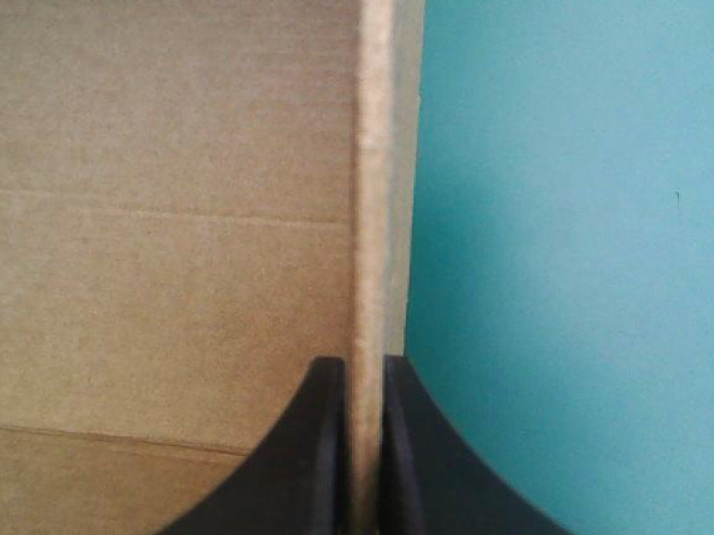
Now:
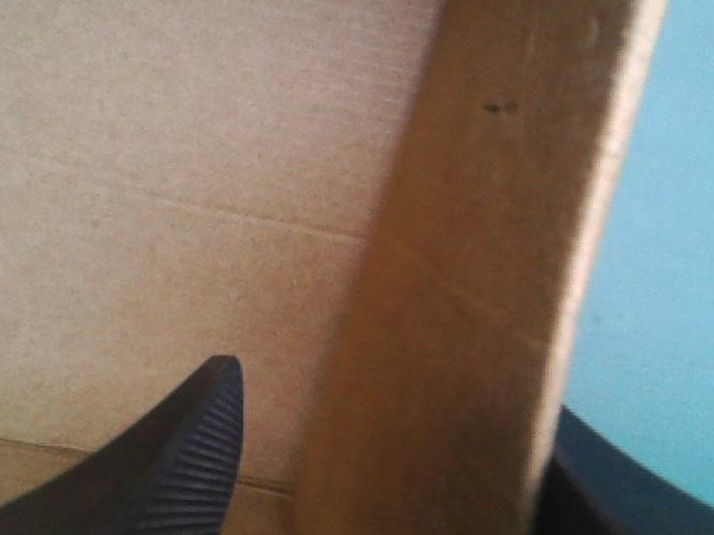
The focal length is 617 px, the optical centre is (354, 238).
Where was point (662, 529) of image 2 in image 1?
on the gripper
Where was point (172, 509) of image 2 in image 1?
on the gripper
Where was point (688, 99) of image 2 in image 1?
[548, 252]
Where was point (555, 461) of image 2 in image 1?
on the gripper
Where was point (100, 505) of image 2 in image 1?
on the gripper
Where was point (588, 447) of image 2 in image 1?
on the gripper
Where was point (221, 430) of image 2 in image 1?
on the gripper
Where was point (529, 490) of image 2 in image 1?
on the gripper
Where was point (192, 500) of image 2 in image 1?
on the gripper
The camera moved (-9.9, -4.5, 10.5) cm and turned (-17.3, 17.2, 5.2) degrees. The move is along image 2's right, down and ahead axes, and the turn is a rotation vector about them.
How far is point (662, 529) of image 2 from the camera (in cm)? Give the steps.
Match in image 1: it moves with the camera, so can't triangulate
Estimated depth ~ 6.8 cm
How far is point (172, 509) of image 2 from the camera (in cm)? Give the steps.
Match in image 1: it moves with the camera, so can't triangulate
Estimated depth ~ 8.1 cm
